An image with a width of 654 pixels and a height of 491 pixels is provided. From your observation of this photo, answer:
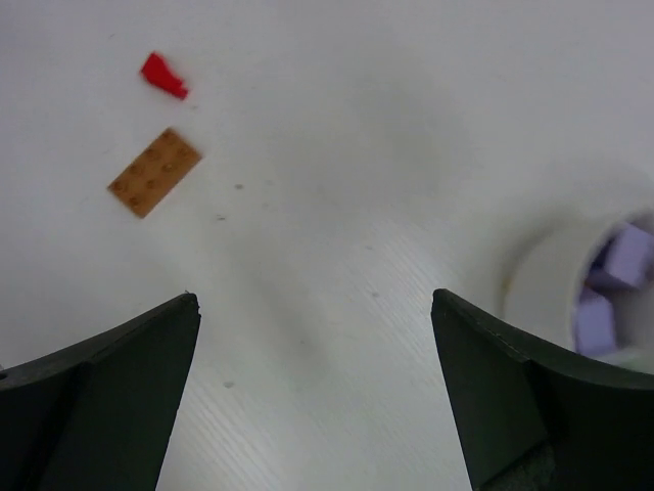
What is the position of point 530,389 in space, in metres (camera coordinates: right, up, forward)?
(0.038, -0.027, 0.076)

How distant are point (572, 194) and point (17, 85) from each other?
0.436 metres

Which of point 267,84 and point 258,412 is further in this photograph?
point 267,84

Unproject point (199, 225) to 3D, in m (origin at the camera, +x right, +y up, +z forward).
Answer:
(-0.095, 0.017, 0.298)

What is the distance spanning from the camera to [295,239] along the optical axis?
302mm

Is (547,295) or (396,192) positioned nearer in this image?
(547,295)

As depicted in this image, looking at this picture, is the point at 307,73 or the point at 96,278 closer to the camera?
the point at 96,278

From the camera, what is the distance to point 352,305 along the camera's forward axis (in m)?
0.299

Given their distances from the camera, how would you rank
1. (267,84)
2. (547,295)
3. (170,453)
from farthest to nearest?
(267,84) → (170,453) → (547,295)

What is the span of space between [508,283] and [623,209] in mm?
117

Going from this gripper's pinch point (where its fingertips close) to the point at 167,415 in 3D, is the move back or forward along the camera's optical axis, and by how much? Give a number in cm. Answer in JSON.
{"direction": "back", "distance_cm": 3.0}

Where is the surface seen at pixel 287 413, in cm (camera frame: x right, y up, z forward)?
(-3.0, -11.8, 28.9)

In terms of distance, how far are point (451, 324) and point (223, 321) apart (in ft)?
0.672

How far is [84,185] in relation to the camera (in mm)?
295

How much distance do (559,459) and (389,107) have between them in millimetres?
289

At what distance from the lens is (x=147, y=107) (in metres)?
0.304

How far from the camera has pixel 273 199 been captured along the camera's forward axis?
0.996 feet

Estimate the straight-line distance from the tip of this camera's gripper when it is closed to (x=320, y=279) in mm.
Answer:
151

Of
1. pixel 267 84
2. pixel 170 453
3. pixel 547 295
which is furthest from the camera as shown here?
pixel 267 84

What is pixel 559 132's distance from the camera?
0.325m

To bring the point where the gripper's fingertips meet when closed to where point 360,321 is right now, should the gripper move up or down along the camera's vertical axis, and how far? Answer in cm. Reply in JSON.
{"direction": "down", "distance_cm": 3.5}

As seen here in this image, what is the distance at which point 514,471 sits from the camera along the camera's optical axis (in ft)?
0.274

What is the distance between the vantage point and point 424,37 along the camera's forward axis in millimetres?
325

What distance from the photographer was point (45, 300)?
11.24 inches

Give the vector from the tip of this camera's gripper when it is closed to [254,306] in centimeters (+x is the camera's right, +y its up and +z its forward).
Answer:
(-4.9, -2.3, 14.6)

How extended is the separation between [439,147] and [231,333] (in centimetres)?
21.3

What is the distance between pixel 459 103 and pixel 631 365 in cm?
21.6
